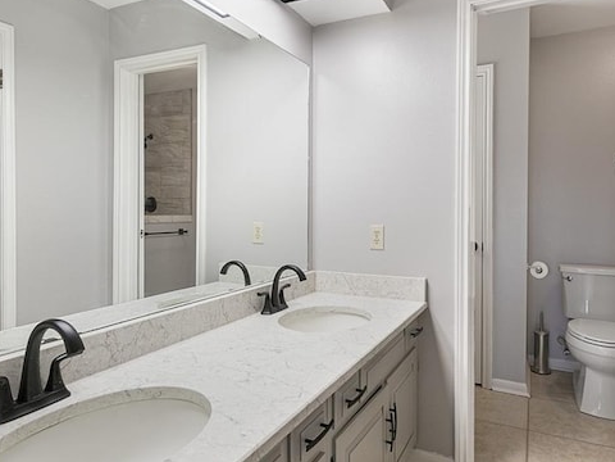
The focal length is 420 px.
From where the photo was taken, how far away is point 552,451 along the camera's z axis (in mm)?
2058

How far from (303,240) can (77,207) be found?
1.13m

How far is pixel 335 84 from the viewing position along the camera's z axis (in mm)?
2061

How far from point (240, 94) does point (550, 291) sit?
2756 mm

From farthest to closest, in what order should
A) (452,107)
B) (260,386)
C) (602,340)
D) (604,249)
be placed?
(604,249) → (602,340) → (452,107) → (260,386)

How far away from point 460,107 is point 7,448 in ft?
5.90

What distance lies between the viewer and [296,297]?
200 cm

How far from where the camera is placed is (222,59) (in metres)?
1.61

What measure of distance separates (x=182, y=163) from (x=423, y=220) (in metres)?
1.06

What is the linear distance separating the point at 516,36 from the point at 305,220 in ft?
6.13

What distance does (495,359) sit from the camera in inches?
109

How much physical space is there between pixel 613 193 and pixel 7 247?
3493 millimetres

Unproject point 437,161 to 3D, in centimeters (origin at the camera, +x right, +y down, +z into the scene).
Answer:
(59, -31, 183)

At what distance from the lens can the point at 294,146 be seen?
6.72 ft

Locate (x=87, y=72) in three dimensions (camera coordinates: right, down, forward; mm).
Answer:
(-581, -422, 1137)

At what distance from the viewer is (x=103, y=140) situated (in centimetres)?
119

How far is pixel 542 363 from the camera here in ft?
9.95

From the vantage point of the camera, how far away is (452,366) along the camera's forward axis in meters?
1.86

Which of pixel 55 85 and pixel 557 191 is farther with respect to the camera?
pixel 557 191

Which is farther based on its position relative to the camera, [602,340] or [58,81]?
[602,340]

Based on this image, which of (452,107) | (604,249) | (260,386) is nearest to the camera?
(260,386)

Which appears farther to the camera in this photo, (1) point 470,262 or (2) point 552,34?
(2) point 552,34

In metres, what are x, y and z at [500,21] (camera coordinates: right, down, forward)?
(1.26, -1.37, 2.59)
